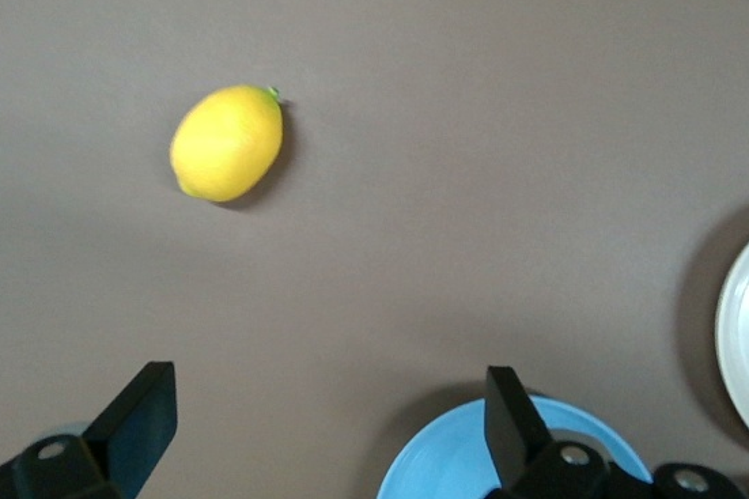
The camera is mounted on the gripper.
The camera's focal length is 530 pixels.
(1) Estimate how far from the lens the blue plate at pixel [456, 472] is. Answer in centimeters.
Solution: approximately 37.0 cm
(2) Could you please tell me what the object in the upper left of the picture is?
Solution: It is a yellow lemon.
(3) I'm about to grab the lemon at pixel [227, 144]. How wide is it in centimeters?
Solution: approximately 7.3 cm
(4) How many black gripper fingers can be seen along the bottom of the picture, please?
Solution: There are two black gripper fingers.
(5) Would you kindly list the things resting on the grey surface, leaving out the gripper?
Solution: A lemon, a blue dish and part of a white dish.
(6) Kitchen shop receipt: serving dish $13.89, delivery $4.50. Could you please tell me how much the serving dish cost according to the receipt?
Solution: $13.89
